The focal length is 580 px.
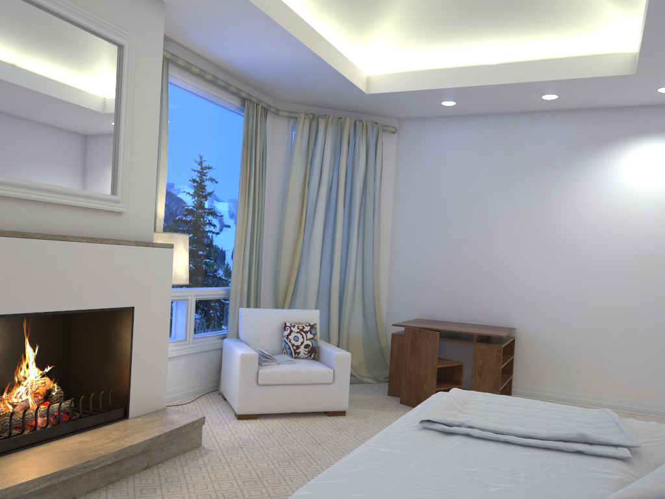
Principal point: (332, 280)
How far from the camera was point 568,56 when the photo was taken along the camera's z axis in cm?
426

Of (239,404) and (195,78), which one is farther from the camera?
(195,78)

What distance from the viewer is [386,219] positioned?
5.57 metres

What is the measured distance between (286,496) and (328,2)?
314 centimetres

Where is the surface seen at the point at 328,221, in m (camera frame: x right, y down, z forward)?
(-0.04, -0.54, 5.30)

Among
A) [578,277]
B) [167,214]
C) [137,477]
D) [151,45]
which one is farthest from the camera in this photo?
[578,277]

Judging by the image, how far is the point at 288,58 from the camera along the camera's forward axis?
406cm

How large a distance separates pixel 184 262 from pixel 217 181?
119 centimetres

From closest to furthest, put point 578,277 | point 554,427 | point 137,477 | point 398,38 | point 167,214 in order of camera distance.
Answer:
point 554,427, point 137,477, point 167,214, point 398,38, point 578,277

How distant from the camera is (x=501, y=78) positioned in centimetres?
434

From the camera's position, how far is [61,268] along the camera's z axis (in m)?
2.66

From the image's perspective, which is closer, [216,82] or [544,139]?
[216,82]

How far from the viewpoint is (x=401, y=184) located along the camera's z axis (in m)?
5.54

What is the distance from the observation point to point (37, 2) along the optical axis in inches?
99.8

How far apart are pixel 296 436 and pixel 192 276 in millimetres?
1562

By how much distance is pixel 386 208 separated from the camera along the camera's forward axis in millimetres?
5558

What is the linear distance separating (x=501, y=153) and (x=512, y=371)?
194cm

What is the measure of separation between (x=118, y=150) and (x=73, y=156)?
28cm

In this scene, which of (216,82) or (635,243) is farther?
(635,243)

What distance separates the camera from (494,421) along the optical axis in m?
2.05

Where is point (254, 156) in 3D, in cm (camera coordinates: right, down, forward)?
(-64, -102, 476)

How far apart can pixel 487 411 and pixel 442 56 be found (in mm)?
3294

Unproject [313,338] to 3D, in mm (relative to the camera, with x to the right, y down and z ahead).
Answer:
(-144, 433, 4312)
